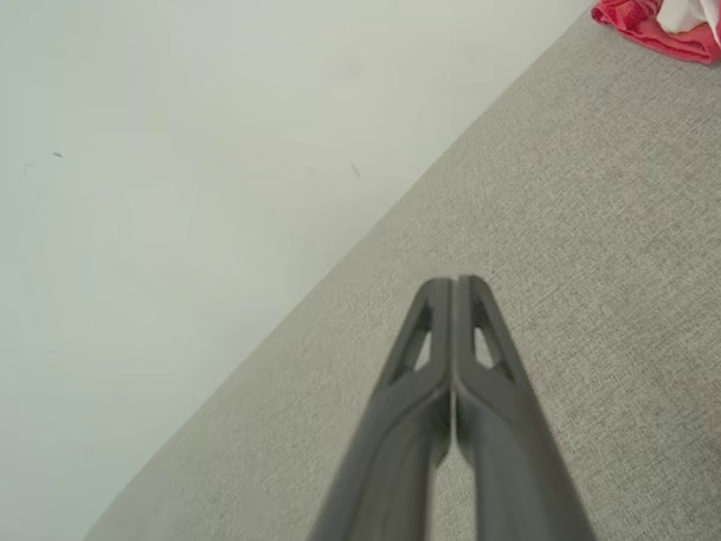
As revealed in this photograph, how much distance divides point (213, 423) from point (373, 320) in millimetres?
237

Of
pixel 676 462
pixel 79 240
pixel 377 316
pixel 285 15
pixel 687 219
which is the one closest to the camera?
pixel 676 462

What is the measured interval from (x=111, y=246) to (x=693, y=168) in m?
0.649

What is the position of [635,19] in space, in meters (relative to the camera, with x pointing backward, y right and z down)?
(-0.296, 0.148, -0.138)

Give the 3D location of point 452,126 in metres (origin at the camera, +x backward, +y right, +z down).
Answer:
(-0.632, 0.100, -0.159)

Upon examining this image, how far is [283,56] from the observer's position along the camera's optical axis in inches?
24.14

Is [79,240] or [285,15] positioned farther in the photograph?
[79,240]

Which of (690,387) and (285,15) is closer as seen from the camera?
(690,387)

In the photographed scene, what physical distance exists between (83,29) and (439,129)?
1.174ft

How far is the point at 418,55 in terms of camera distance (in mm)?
603

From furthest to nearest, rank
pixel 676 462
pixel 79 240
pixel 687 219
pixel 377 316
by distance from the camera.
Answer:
pixel 79 240 → pixel 377 316 → pixel 687 219 → pixel 676 462

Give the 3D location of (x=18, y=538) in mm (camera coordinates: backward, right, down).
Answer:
(-968, -515, 408)

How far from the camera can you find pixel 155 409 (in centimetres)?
83.6

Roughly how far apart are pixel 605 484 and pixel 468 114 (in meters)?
0.509

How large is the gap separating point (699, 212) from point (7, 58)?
2.158 feet

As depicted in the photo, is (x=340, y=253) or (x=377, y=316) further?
(x=340, y=253)

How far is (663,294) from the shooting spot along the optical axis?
0.203 metres

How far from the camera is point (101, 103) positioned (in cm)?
64.7

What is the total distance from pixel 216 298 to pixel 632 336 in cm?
61.1

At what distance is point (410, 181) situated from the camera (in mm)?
666

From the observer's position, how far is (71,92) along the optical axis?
64.3 cm

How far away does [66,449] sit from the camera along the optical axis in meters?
0.877

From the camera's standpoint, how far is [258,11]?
0.594 metres
